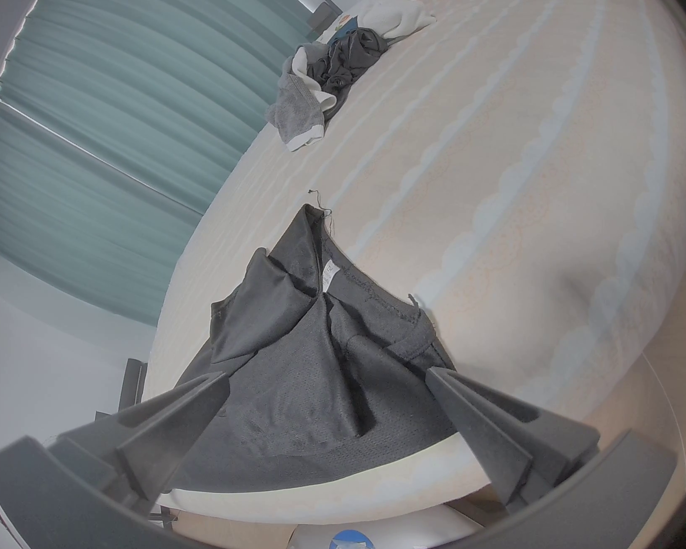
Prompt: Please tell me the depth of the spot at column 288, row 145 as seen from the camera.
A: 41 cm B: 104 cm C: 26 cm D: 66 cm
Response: A: 41 cm

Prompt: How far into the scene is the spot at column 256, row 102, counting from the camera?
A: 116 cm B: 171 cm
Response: A: 116 cm

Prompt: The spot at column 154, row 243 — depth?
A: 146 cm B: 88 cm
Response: A: 146 cm

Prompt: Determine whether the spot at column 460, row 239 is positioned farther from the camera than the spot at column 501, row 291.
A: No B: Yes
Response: B: Yes

